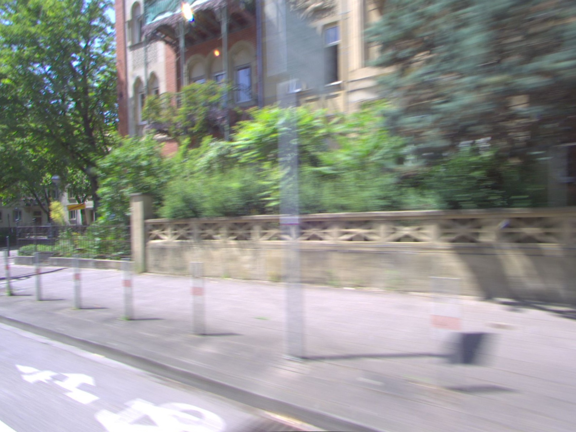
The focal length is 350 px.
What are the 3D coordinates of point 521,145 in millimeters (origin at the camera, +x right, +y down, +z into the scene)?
(5027, -1451, 7358)

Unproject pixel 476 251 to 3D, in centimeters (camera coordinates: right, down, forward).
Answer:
(305, 55, 554)

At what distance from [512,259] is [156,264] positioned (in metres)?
8.07

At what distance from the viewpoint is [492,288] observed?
541 cm

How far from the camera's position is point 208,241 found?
8.53 meters

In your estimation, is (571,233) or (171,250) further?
(171,250)

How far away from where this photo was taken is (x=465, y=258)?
5619 millimetres

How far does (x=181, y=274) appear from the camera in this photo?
8.94 metres

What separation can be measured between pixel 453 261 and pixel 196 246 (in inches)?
229

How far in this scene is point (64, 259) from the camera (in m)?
11.6

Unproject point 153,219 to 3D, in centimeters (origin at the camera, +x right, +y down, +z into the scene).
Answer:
(-359, 10, 973)

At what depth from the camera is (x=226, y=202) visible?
26.8 feet

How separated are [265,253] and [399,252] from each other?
2888 millimetres

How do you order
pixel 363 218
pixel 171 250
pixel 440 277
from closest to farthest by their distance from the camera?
pixel 440 277 → pixel 363 218 → pixel 171 250

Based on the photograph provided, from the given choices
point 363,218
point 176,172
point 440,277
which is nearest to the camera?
point 440,277

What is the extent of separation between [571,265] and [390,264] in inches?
104

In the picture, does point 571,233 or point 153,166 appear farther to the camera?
point 153,166

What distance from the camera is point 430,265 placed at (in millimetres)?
5902

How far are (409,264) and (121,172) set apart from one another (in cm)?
868

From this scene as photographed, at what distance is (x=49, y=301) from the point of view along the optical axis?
6.86m

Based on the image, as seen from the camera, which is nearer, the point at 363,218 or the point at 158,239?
the point at 363,218

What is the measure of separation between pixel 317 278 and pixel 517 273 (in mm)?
3464

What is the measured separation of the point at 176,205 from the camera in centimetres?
902
